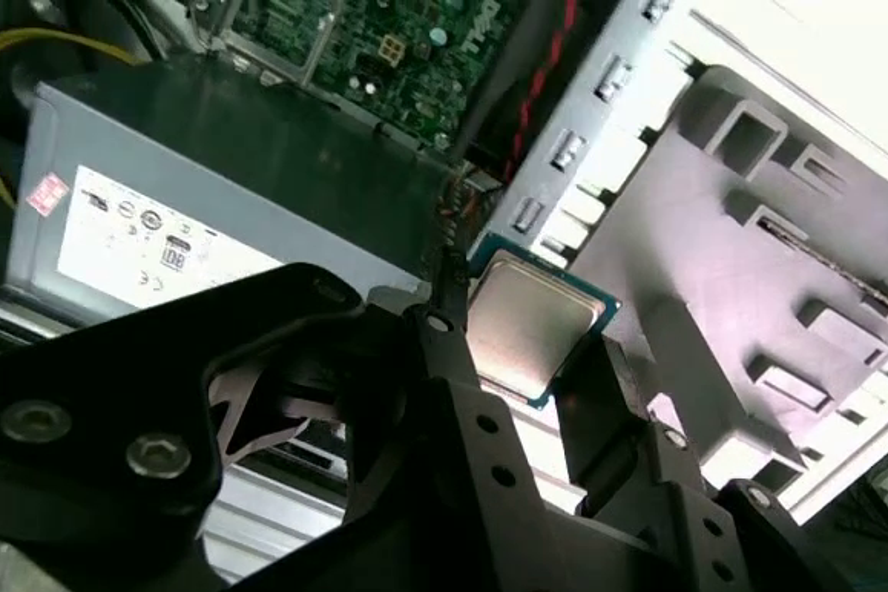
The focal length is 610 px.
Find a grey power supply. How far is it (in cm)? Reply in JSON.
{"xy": [180, 177], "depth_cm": 19.6}
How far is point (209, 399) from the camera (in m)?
0.084
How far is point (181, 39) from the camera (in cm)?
30.9
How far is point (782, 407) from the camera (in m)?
0.419
